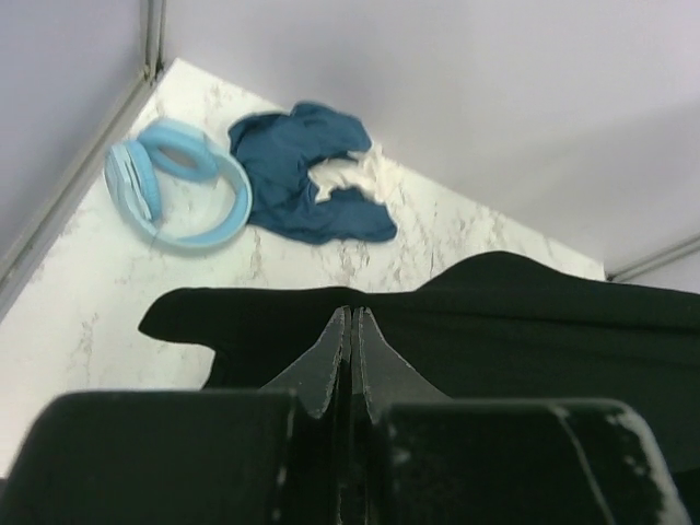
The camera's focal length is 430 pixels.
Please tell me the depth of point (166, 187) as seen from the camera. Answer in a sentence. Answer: The distance from the camera to point (166, 187) is 26.5 in.
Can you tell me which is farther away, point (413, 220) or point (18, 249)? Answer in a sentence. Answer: Between point (18, 249) and point (413, 220), the one that lies farther from the camera is point (413, 220).
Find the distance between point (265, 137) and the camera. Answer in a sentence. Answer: In this image, the depth of point (265, 137) is roughly 27.5 in.
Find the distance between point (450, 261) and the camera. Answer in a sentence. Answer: The range from the camera to point (450, 261) is 34.4 in.
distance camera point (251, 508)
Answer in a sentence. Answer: The image puts point (251, 508) at a depth of 1.1 in.
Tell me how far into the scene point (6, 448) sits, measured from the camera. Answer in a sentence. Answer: In camera coordinates, point (6, 448) has a depth of 18.2 in.
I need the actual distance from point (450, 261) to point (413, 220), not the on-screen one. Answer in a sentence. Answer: Going straight from point (450, 261) to point (413, 220) covers 4.4 in.
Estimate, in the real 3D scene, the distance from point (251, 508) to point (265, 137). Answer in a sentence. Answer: The segment joining point (251, 508) and point (265, 137) has a length of 28.3 in.
